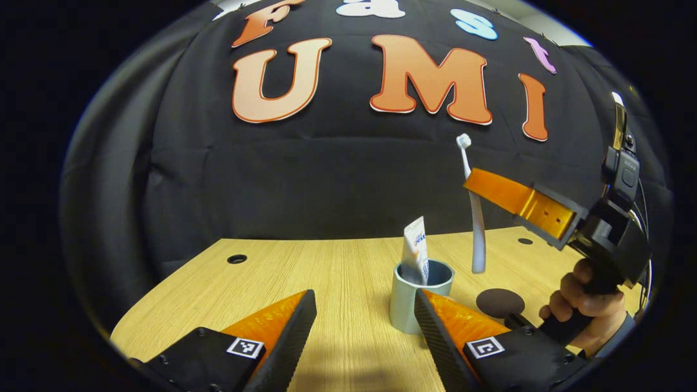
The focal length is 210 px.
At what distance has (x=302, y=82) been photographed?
48.3cm

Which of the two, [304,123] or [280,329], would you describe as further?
[304,123]

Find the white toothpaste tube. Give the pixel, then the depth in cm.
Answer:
(417,249), 22.0 cm

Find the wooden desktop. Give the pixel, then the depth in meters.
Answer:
[339, 279], 0.401 meters

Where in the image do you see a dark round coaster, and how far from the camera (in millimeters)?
(500,302), 252 millimeters

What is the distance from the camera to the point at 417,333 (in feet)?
0.744

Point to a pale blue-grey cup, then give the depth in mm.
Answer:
(405, 305), 230 mm

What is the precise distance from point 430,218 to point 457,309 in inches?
20.26

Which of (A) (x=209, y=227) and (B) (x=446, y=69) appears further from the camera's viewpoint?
(A) (x=209, y=227)

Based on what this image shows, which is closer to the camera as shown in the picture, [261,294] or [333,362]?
[333,362]

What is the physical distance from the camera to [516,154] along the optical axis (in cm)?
50.3

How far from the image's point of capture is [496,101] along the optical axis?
1.554 feet

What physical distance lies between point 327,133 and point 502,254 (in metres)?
0.613

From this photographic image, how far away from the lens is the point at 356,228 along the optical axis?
59.2 centimetres

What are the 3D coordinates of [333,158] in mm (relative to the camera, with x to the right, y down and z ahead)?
(-42, -115, 541)

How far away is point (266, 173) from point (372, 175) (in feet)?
0.983

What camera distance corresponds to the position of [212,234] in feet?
1.977

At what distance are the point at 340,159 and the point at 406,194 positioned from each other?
0.214 metres

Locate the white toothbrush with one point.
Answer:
(474,209)

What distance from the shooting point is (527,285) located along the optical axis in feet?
0.904

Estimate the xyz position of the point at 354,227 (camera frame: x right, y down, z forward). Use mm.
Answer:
(16, 105, 592)

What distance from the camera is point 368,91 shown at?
488 mm
